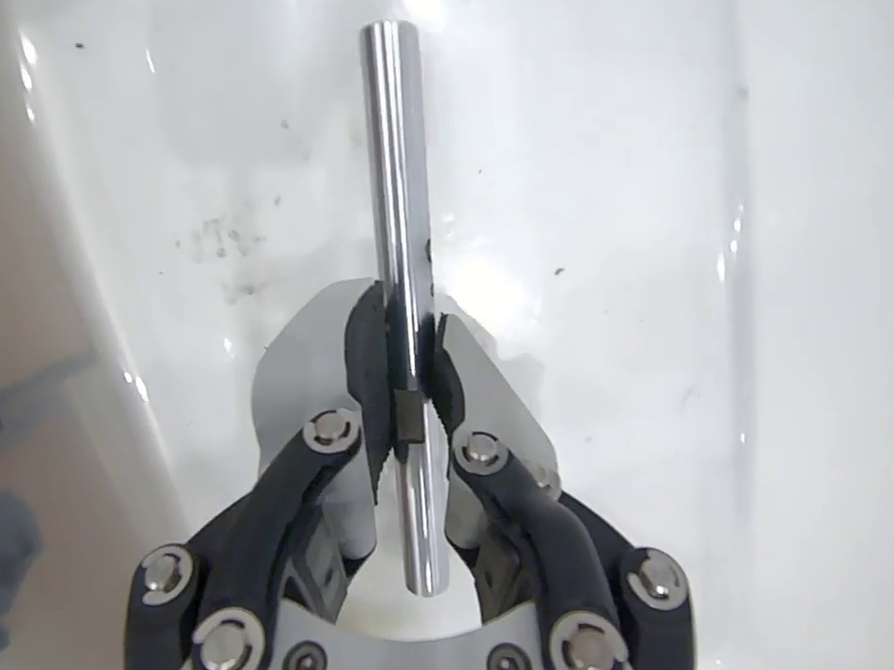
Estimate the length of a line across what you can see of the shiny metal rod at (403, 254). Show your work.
Physical size ≈ 14.6 cm
Edge pixels: (388, 20), (426, 596)
Size in the image = √((426 − 388)² + (596 − 20)²) = 577 px
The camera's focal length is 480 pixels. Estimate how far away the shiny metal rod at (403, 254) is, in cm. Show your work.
Distance from the camera = focal length × physical size ÷ size in the image = 480 × 14.6 ÷ 577 = 12.1 cm
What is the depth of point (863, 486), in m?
0.144
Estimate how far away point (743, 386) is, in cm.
13.6
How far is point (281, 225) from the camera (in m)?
0.126
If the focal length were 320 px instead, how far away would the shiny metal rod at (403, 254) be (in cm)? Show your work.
Distance from the camera = focal length × physical size ÷ size in the image = 320 × 14.6 ÷ 577 = 8.1 cm
